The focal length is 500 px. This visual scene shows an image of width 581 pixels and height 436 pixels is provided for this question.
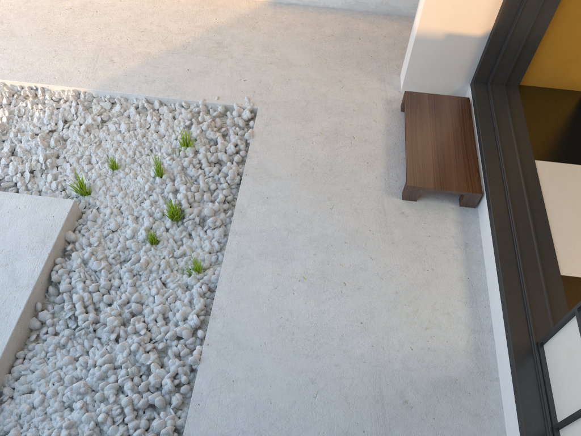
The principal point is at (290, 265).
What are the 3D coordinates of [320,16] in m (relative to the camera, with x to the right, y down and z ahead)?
(0.20, -1.63, 3.27)

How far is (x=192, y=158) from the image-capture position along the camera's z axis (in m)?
2.48

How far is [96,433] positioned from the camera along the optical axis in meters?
1.75

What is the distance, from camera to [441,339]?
1998 millimetres

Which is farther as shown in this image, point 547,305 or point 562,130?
point 562,130

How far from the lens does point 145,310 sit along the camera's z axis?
2022 millimetres

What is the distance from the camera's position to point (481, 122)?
2.53m

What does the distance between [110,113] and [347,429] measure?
2.03 meters

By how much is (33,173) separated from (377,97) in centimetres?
185

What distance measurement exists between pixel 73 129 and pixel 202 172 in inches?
29.9

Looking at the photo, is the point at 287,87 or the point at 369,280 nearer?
the point at 369,280

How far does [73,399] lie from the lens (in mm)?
1824

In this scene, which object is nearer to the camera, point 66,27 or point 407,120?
point 407,120

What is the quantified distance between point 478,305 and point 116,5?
2.90 meters

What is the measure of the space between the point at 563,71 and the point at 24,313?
2.84 meters

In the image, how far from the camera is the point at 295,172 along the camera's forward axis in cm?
248

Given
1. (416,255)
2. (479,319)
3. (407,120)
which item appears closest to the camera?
(479,319)

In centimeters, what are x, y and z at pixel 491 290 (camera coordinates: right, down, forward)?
(84, 10, 210)

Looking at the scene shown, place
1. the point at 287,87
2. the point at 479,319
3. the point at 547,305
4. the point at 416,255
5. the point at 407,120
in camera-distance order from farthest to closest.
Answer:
the point at 287,87
the point at 407,120
the point at 416,255
the point at 479,319
the point at 547,305

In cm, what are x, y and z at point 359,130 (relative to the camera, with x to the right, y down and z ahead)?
(37, -72, 267)

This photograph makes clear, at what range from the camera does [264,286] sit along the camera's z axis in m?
2.10

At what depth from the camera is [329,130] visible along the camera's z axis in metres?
2.66

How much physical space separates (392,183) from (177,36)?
1.68 m
